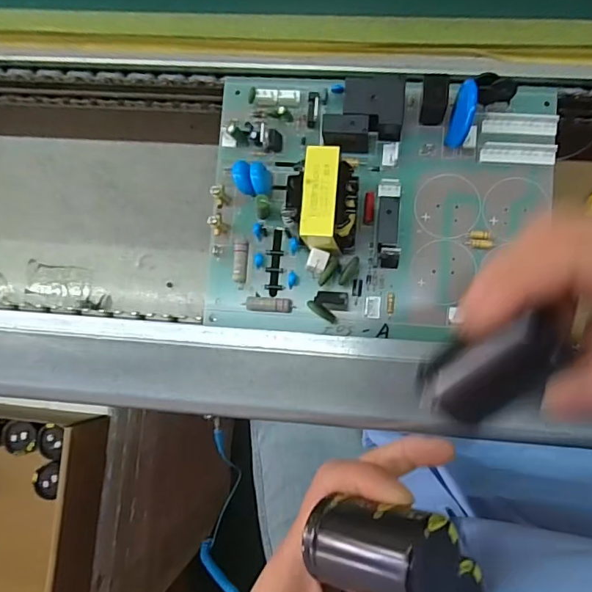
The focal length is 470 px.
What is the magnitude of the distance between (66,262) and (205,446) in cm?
47.1

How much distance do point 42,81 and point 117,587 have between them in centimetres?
53.4

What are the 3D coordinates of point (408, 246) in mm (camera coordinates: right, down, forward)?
(62, -27, 256)

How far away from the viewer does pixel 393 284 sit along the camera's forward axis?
256mm

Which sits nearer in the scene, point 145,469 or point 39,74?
point 39,74

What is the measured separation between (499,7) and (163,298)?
54.4 centimetres

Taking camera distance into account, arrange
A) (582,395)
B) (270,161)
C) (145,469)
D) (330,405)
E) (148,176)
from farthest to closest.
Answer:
(145,469)
(148,176)
(270,161)
(330,405)
(582,395)

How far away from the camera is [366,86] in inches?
9.77

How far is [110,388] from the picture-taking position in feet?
0.859

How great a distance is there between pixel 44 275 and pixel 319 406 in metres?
0.278

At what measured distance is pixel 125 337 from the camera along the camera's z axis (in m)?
0.266

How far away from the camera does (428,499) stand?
0.319 m

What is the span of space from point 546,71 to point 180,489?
0.696 metres

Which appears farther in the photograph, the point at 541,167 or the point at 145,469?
the point at 145,469

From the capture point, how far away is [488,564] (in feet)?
0.723

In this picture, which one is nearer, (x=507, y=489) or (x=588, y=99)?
(x=588, y=99)

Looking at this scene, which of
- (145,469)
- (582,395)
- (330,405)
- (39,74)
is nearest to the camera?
(582,395)

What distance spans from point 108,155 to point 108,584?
1.514 feet

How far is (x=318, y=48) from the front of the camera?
268 mm

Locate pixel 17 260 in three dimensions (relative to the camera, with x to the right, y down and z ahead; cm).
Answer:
(-22.6, -2.8, 40.9)

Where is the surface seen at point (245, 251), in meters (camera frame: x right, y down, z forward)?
(-0.027, -0.024, 0.267)

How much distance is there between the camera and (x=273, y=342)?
10.01 inches

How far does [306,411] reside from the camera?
0.243 m
